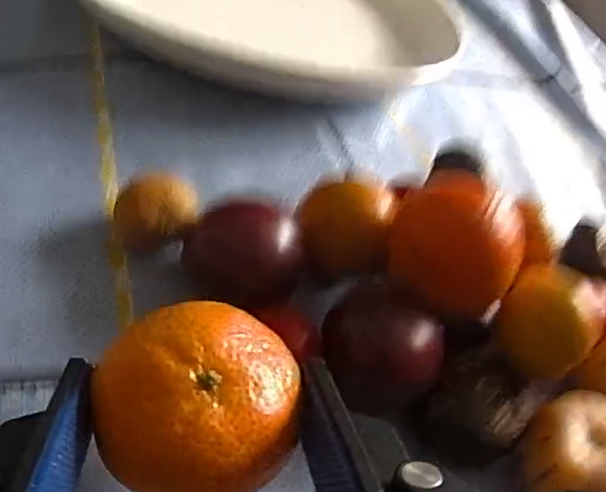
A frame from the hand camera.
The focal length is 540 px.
Relative to the camera, is the spot at pixel x=201, y=74 farther off than the spot at pixel x=225, y=59?
[a] Yes
[b] No
-> a
Depth reading at the spot at pixel x=239, y=84?
[a] 26.3 cm
[b] 51.2 cm
[c] 194.1 cm
[d] 99.7 cm
-> a
which one is more distant the spot at pixel x=536, y=81 or the spot at pixel x=124, y=105
[a] the spot at pixel x=536, y=81
[b] the spot at pixel x=124, y=105
-> a
quick q: the spot at pixel x=279, y=95 under 10 cm from the cam?
[a] Yes
[b] No
-> b
